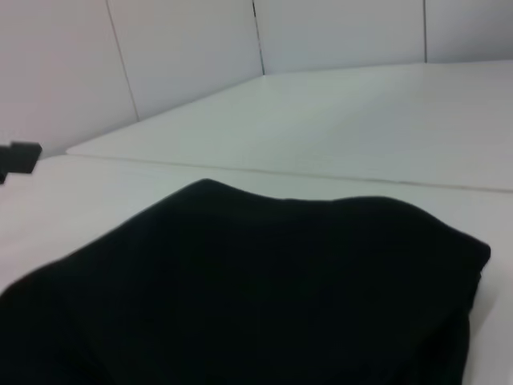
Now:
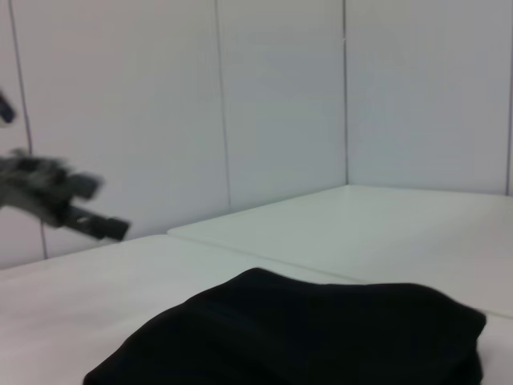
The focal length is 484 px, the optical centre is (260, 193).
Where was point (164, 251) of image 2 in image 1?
[62, 174]
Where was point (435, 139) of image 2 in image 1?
[349, 10]
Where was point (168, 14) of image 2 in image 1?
out of view
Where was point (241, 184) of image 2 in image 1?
[146, 88]
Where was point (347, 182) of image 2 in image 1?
[263, 72]
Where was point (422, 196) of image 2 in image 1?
[341, 75]
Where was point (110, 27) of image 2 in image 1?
out of view
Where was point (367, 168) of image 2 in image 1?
[283, 54]
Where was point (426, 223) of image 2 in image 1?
[347, 102]
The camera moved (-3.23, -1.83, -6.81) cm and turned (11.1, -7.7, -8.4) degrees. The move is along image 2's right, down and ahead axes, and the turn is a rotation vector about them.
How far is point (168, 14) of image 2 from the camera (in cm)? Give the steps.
Same point in image 1: out of view, so can't triangulate
Depth by eye: about 90.2 cm
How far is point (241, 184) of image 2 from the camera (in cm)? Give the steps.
Same point in image 1: (146, 88)
Lens distortion: small
Corrected for the turn = (146, 88) rotated by (-11.1, 7.7, 8.4) degrees = (224, 174)
Disparity in x = 224 - 241 = -17 px
Pixels from centre = 224 - 260 = -36 px
Depth = (focal length * move right - pixels from centre * move ahead) / disparity = (484 * (-3.23) - (-36) * (-6.81)) / (-17) = (-1563.32 - 245.16) / (-17) = -1808.48 / (-17) = 106.4 cm
